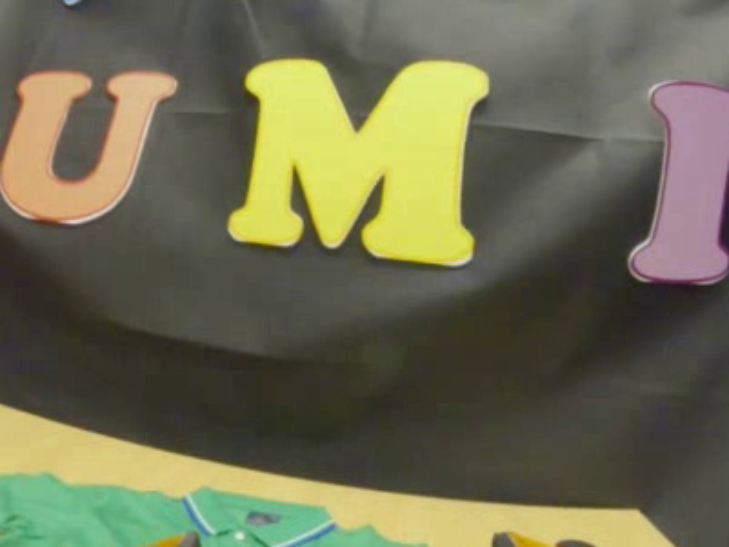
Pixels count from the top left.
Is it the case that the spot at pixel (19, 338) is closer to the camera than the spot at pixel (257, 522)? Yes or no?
No

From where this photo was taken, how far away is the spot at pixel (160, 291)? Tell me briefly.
Around 81.7 cm.

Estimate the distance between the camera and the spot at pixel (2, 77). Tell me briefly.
I'd say 91.5 cm.

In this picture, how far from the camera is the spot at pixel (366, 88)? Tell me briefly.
79.0 cm, roughly.

